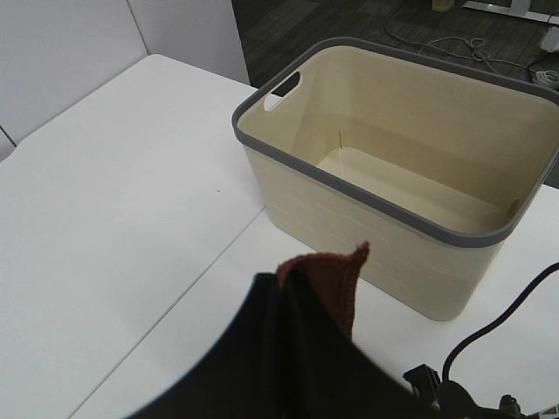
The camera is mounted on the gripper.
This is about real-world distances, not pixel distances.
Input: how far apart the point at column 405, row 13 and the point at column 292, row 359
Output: 2646 mm
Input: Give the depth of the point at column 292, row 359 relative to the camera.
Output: 87 mm
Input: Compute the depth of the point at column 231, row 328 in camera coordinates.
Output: 88 mm
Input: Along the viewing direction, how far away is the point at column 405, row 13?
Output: 2423 mm
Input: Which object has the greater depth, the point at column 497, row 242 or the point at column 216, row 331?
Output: The point at column 216, row 331
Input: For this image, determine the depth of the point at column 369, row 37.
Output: 2328 mm
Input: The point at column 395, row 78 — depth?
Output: 630 mm
